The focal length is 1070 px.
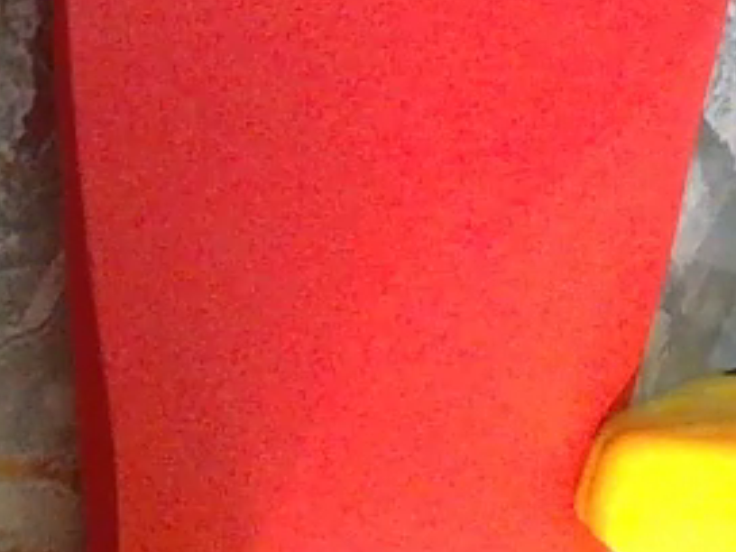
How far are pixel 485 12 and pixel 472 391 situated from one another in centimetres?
4.5

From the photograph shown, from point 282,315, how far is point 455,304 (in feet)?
0.092

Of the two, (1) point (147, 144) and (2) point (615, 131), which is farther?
(2) point (615, 131)

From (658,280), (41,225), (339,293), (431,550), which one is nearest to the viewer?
(41,225)

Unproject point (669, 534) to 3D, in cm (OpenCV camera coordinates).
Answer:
(4.0, 3.5, 15.2)

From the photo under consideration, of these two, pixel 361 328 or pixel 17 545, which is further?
pixel 361 328

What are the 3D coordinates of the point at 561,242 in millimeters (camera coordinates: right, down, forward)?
(23, -4, 134)

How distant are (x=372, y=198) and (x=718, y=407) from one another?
8.1 cm

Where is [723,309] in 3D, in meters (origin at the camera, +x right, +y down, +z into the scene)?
(0.057, 0.005, 0.184)

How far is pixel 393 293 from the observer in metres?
0.113

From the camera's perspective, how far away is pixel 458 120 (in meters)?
0.112

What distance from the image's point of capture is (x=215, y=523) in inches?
3.98

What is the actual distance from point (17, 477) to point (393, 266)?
45 millimetres

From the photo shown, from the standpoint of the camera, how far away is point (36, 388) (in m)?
0.081

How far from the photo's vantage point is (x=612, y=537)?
0.157 meters

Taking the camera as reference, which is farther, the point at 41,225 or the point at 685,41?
the point at 685,41

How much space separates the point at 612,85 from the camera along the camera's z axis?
0.434 ft

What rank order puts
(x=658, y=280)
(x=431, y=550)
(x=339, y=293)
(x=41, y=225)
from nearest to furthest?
(x=41, y=225), (x=339, y=293), (x=431, y=550), (x=658, y=280)

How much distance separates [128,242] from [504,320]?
5.9 cm

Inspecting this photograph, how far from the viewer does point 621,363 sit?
15.8 centimetres

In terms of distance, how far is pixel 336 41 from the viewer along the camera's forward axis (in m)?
0.095

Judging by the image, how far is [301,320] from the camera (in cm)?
10.3
